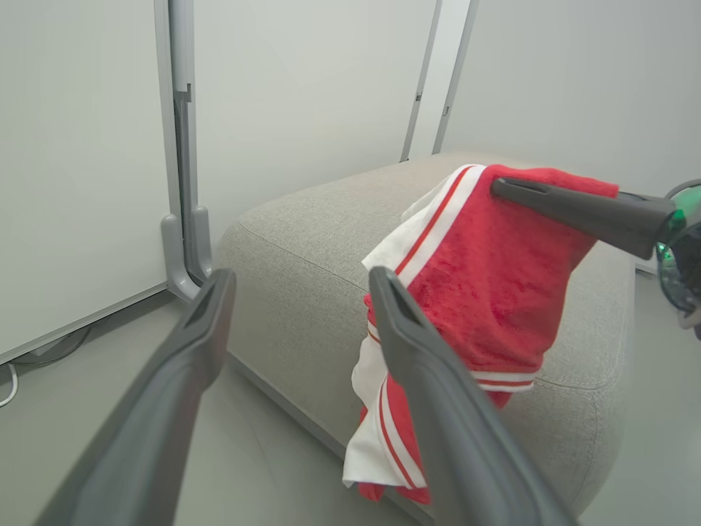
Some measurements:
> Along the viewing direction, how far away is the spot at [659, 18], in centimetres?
Maybe 99.9cm.
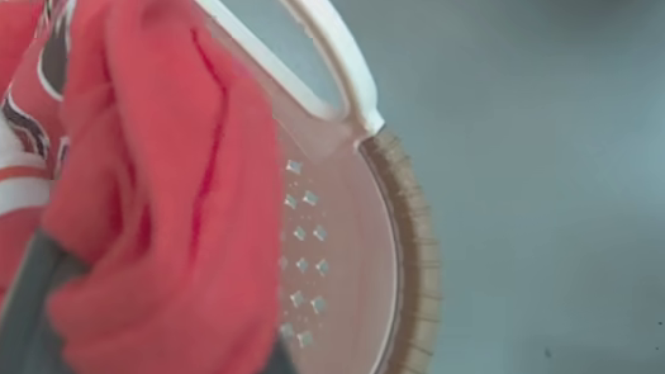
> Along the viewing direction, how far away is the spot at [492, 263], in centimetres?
Maybe 41.7cm.
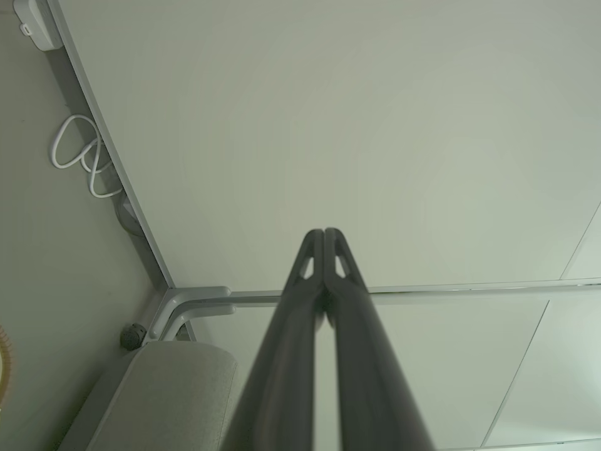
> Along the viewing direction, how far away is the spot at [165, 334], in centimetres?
Maybe 93.6cm.
